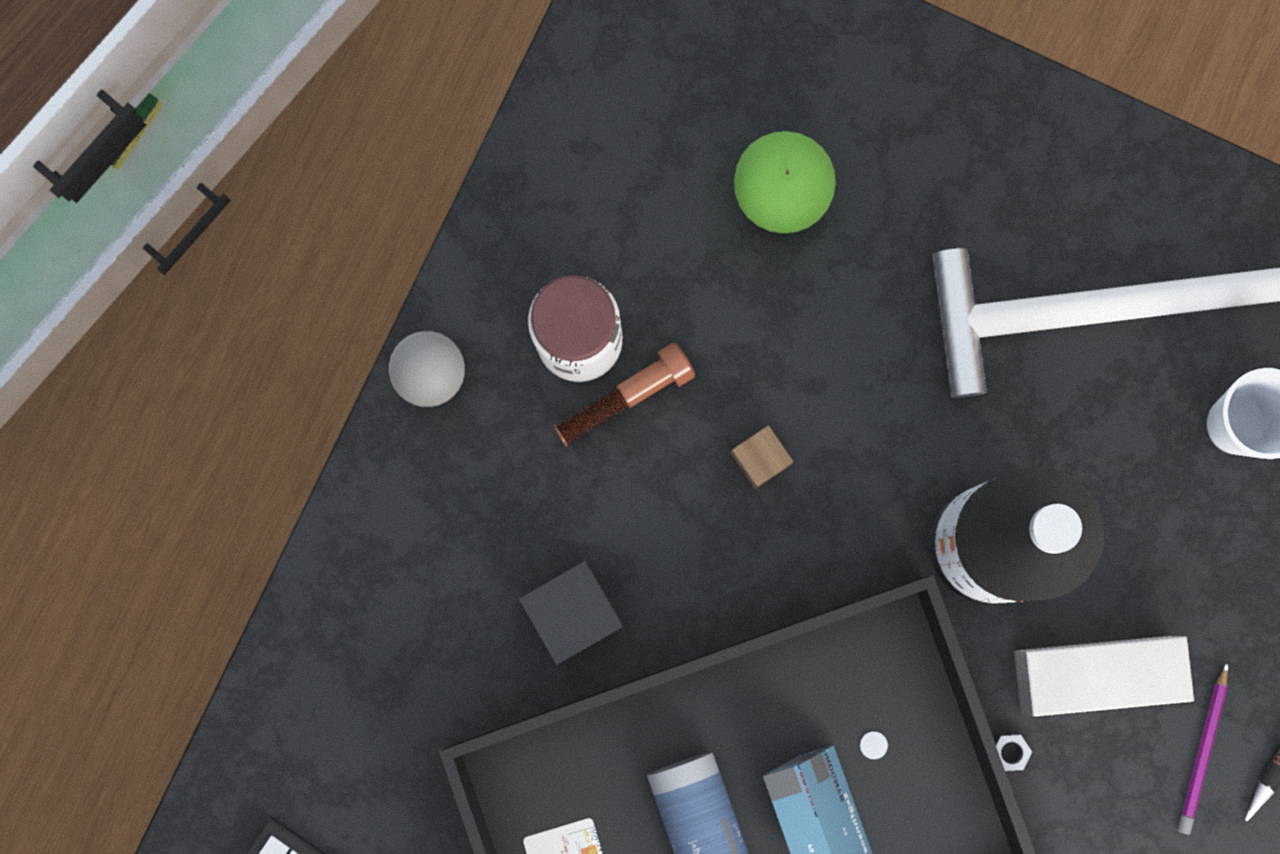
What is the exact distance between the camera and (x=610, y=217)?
69.38 inches

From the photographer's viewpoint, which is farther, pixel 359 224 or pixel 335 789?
pixel 359 224

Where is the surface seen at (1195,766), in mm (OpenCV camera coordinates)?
(416, 254, 1716)

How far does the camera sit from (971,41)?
1.77 metres

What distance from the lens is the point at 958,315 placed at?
5.665 feet

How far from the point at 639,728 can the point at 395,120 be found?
3.405 ft

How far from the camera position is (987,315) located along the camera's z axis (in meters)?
1.73

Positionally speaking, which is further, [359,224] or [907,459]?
[359,224]

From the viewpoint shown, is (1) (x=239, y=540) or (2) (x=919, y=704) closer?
(2) (x=919, y=704)

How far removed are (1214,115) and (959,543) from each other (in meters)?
1.15

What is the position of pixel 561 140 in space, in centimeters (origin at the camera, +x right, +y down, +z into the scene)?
(-6.1, -22.1, 176.8)

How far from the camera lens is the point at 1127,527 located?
1738 mm

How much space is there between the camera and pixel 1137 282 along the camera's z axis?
1.75m

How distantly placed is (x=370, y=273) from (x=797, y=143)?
93.3 cm

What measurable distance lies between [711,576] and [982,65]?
44.7 centimetres

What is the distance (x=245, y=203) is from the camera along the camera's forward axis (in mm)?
2544

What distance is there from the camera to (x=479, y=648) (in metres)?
1.74
